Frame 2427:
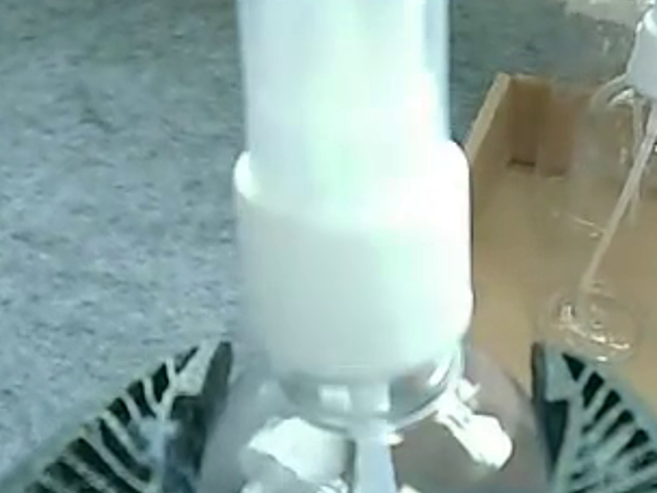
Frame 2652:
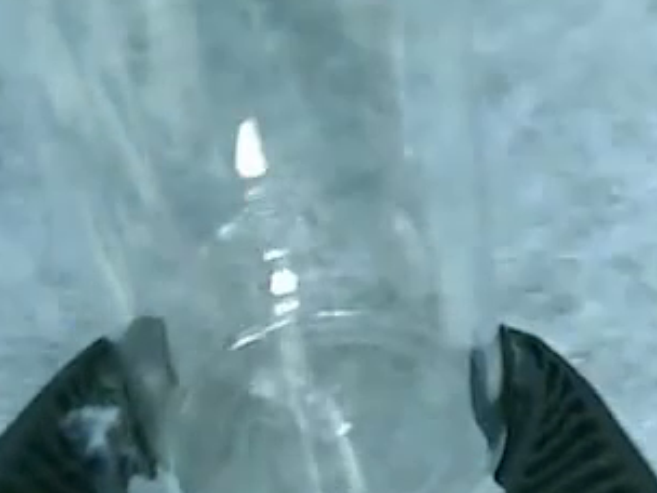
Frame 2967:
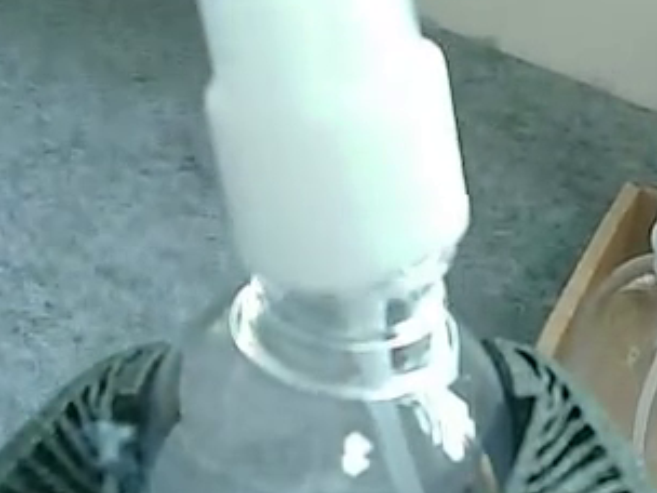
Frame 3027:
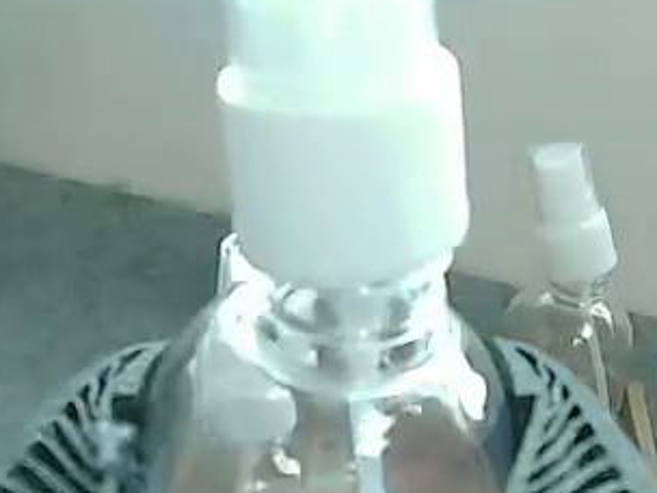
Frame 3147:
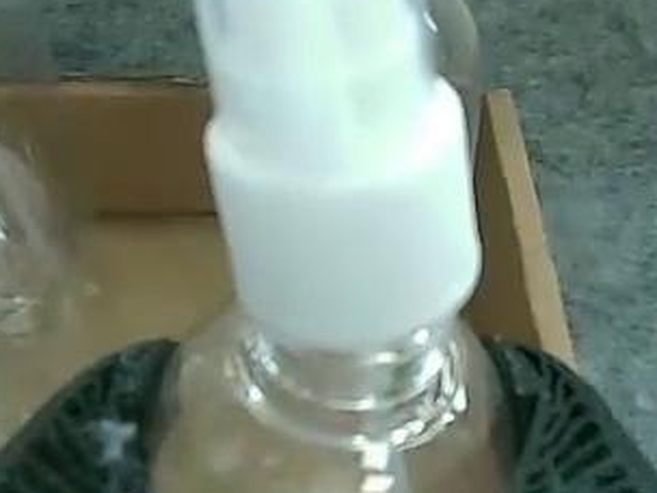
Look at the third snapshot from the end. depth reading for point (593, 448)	99 mm
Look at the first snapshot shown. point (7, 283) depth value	346 mm
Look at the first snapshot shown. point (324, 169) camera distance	91 mm
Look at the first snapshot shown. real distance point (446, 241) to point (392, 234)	7 mm
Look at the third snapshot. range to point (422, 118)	89 mm
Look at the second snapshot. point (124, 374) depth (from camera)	114 mm
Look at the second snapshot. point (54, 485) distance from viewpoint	97 mm
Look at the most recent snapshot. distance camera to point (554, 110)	265 mm
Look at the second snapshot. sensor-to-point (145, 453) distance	109 mm
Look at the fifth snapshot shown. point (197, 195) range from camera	233 mm
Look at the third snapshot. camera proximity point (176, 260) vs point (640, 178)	Point (176, 260)
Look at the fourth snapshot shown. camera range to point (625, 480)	94 mm
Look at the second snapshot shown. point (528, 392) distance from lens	110 mm
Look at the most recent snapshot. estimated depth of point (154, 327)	219 mm
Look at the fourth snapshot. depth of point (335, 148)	86 mm
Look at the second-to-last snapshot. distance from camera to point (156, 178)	536 mm
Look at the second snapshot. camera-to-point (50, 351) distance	136 mm
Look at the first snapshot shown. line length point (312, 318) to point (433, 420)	19 mm
